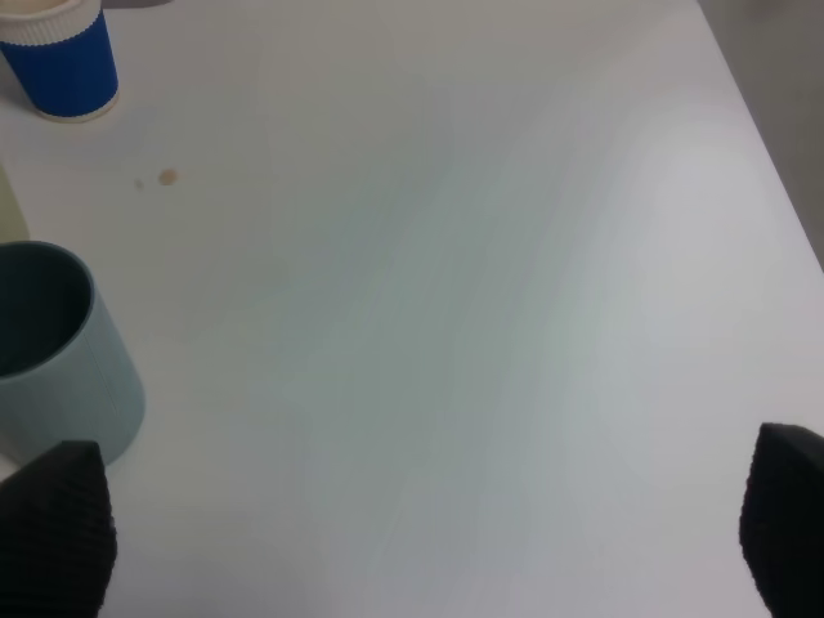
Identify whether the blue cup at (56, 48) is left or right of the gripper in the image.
Left, no doubt.
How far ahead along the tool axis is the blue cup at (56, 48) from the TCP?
Something like 38.8cm.
